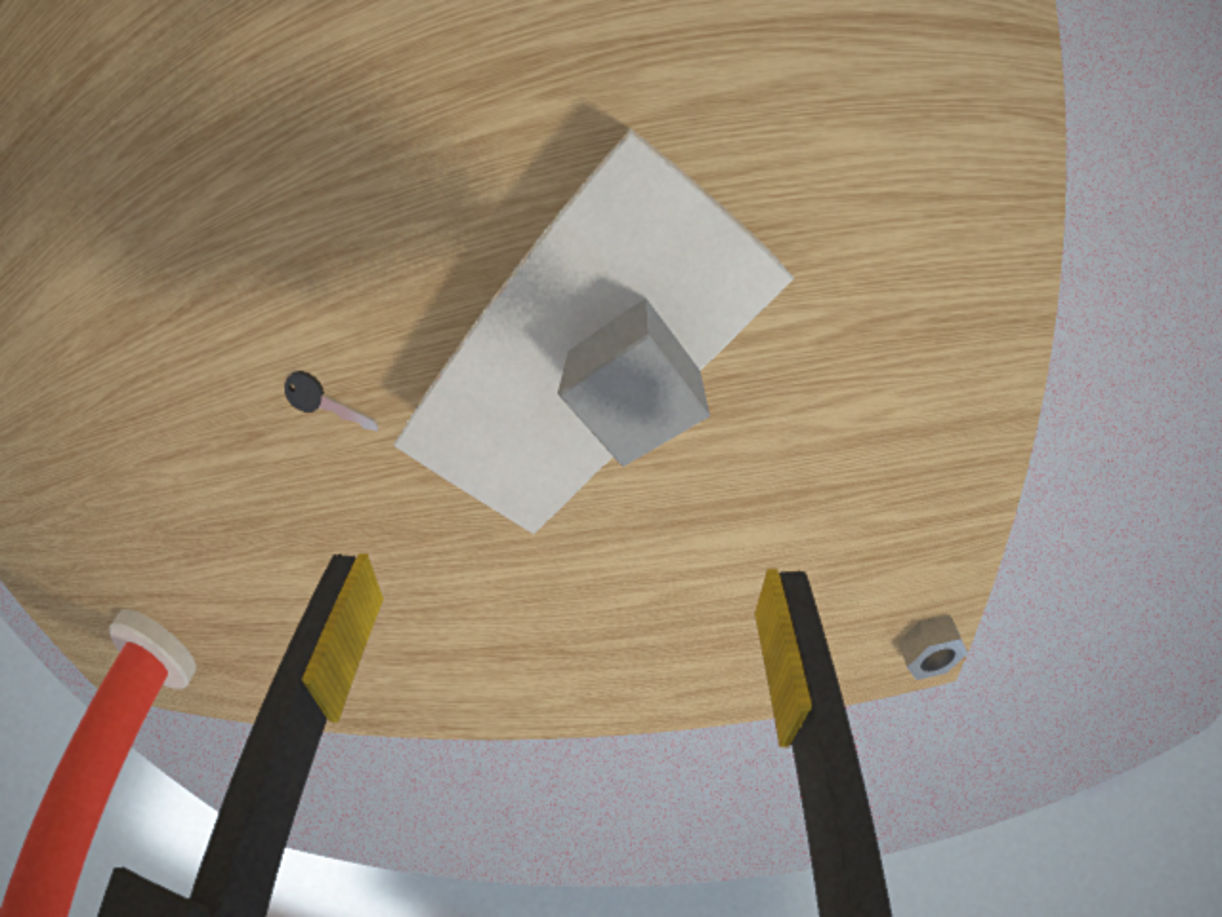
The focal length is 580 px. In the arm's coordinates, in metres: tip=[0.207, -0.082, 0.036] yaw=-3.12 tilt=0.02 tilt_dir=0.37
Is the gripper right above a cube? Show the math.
Cube: pixel (632, 384)
Spot straight below the gripper: (591, 385)
Offset right in the picture: about 0.013 m
Offset up in the picture: about 0.017 m
Picture right, in the arm's axes = (cos(yaw), sin(yaw)) = (cos(-3.12), sin(-3.12)) = (-1.000, -0.022)
Picture up, in the arm's axes = (-sin(yaw), cos(yaw)) = (0.022, -1.000)
Move = offset right * picture right + offset up * picture up = 0.013 * (-1.000, -0.022) + 0.017 * (0.022, -1.000) = (-0.013, -0.017) m
Target = tip + move = (0.207, -0.082) + (-0.013, -0.017) = (0.194, -0.099) m
Length of the move = sqrt((-0.013)^2 + (-0.017)^2) = 0.021 m
Lined up (within 0.02 m)? 0.021 >= 0.02, so no
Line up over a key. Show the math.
Key: pixel (316, 398)
Spot straight below the gripper: (591, 385)
Offset right in the picture: about -0.128 m
Offset up in the picture: about -0.027 m
Picture right, in the arm's axes = (cos(yaw), sin(yaw)) = (cos(-3.12), sin(-3.12)) = (-1.000, -0.022)
Picture up, in the arm's axes = (-sin(yaw), cos(yaw)) = (0.022, -1.000)
Move = offset right * picture right + offset up * picture up = -0.128 * (-1.000, -0.022) + (-0.027) * (0.022, -1.000) = (0.127, 0.030) m
Target = tip + move = (0.207, -0.082) + (0.127, 0.030) = (0.334, -0.052) m
Length of the move = sqrt(0.127^2 + 0.030^2) = 0.130 m
Already lined up (within 0.02 m)? 0.130 >= 0.02, so no
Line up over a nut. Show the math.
Nut: pixel (930, 640)
Spot straight below the gripper: (591, 385)
Offset right in the picture: about 0.204 m
Offset up in the picture: about -0.170 m
Picture right, in the arm's axes = (cos(yaw), sin(yaw)) = (cos(-3.12), sin(-3.12)) = (-1.000, -0.022)
Picture up, in the arm's axes = (-sin(yaw), cos(yaw)) = (0.022, -1.000)
Move = offset right * picture right + offset up * picture up = 0.204 * (-1.000, -0.022) + (-0.170) * (0.022, -1.000) = (-0.208, 0.166) m
Target = tip + move = (0.207, -0.082) + (-0.208, 0.166) = (-0.001, 0.084) m
Length of the move = sqrt((-0.208)^2 + 0.166^2) = 0.266 m
Already lined up (within 0.02 m)? 0.266 >= 0.02, so no
